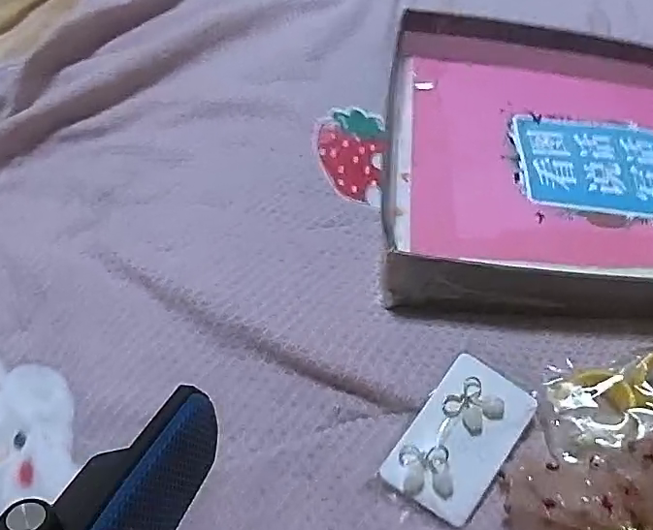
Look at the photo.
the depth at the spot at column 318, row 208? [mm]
It's 318 millimeters away.

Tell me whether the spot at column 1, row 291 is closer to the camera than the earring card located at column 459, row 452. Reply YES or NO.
NO.

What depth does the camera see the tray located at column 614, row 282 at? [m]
Roughly 0.246 meters.

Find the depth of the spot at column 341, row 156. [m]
Approximately 0.342 meters.

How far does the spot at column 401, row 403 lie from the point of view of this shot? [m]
About 0.247 meters.

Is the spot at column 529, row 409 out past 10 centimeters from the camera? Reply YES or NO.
YES.

